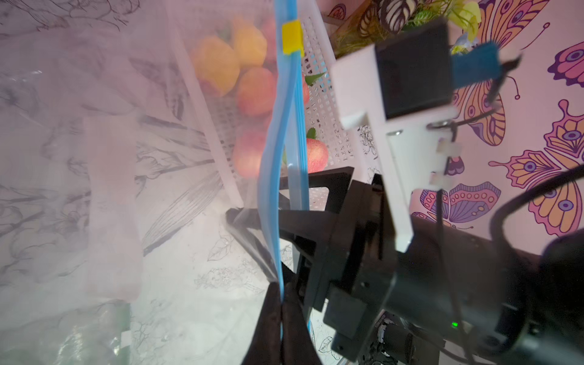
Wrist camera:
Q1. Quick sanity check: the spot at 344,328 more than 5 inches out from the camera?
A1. no

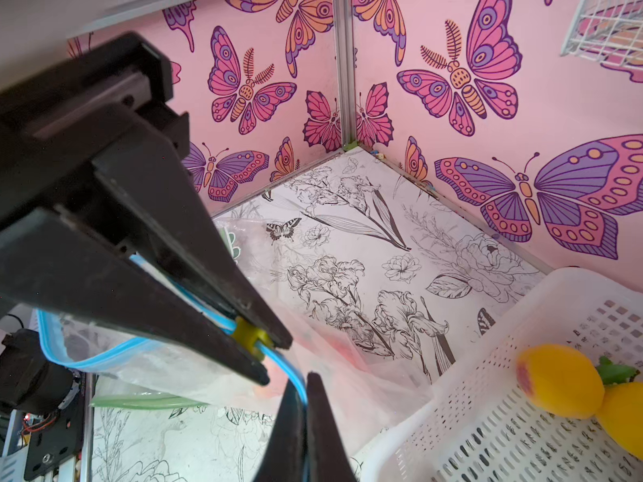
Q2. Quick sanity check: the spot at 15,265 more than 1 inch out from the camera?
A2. yes

